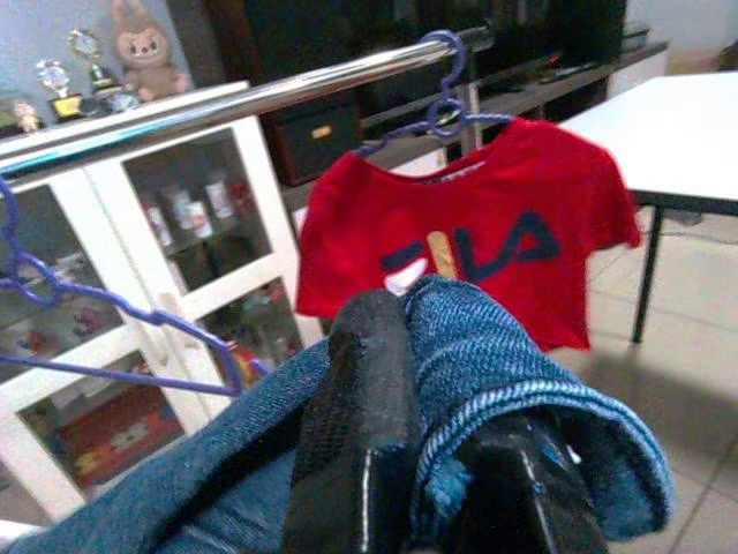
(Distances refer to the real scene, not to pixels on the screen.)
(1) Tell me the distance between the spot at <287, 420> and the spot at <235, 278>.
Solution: 103.8 centimetres
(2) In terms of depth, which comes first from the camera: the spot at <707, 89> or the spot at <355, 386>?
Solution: the spot at <355, 386>
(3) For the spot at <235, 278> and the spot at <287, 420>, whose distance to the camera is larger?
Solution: the spot at <235, 278>
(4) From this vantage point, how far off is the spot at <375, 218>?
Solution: 59.8 centimetres
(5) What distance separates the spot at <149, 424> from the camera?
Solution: 121.0 centimetres
